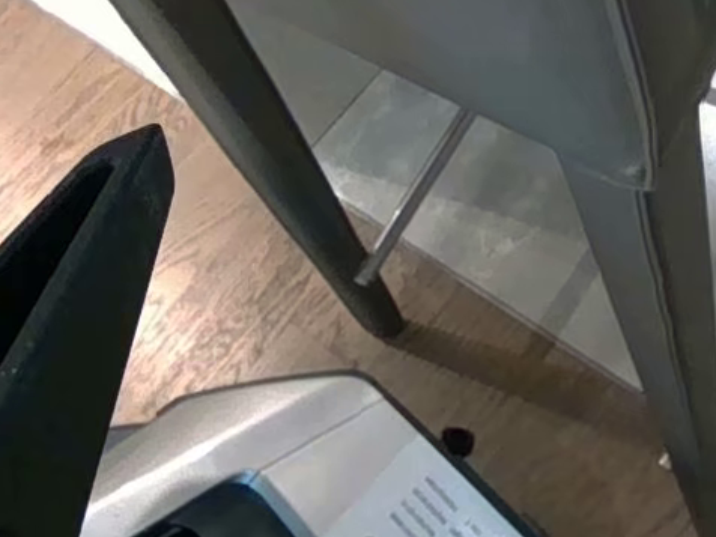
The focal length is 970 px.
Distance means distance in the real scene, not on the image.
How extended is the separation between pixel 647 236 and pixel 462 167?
0.640 meters

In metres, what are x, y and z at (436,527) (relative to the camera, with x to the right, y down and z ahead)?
(0.050, 0.155, 0.597)

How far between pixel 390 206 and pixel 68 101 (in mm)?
532

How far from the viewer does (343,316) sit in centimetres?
98.2

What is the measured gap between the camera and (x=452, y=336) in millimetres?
916

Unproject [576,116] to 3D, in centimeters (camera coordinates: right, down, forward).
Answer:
(7.3, -5.0, 31.0)

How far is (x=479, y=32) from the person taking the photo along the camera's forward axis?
30.0cm

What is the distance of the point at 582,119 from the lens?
0.307 meters

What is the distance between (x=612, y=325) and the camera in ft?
2.807

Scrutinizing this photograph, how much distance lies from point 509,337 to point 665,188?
0.556 metres

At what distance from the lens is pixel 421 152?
1.016 metres

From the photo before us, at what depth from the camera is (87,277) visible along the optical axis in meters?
0.101

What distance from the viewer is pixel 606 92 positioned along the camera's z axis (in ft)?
0.937

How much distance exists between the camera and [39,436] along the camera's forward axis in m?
0.090

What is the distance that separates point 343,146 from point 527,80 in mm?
761

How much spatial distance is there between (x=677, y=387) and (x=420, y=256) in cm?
50.0

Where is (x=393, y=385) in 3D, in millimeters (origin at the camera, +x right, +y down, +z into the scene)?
(37, 108, 923)
